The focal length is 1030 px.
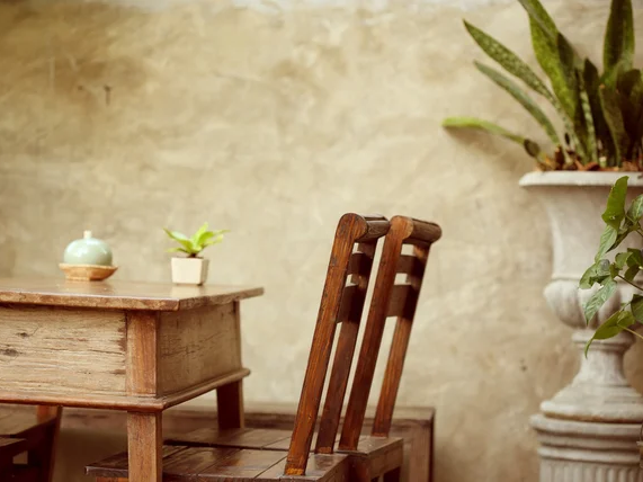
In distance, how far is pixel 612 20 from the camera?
12.1ft

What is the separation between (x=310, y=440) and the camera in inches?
96.5

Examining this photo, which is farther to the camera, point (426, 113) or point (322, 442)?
point (426, 113)

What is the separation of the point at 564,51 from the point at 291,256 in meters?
1.40

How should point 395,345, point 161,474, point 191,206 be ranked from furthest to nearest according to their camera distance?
point 191,206, point 395,345, point 161,474

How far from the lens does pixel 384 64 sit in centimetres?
427

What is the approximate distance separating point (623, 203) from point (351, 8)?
2.09 metres

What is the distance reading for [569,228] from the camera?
3.68m

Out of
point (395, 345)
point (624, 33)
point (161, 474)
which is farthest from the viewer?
point (624, 33)

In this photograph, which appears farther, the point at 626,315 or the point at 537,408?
the point at 537,408

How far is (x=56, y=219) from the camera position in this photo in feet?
14.7

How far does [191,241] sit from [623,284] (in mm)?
1527

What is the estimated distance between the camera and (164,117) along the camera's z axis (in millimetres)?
4411

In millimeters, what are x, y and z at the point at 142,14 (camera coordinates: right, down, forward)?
(-773, -980, 4422)

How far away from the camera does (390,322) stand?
4.27 meters

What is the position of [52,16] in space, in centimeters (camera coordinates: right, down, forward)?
(-118, -98, 449)

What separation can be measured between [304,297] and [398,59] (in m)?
1.07

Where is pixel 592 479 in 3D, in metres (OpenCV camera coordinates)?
(0.95, 0.83, 3.58)

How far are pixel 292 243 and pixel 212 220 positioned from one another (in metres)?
0.36

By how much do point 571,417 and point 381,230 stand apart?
1.38 metres

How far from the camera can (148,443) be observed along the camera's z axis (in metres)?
2.38

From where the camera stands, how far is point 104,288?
2724 millimetres

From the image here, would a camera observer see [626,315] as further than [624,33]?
No
